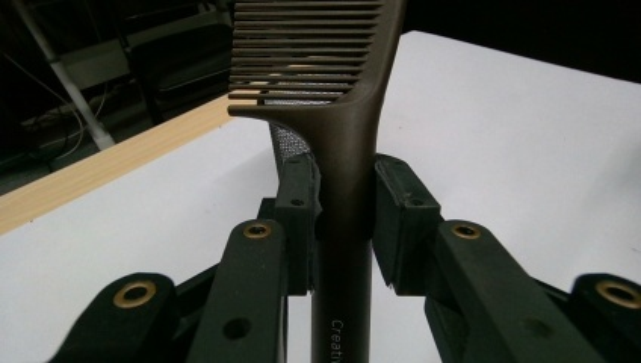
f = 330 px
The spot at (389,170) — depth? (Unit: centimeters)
9.2
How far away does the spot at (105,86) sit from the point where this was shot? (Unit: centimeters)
165.9
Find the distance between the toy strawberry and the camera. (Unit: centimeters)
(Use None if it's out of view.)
None
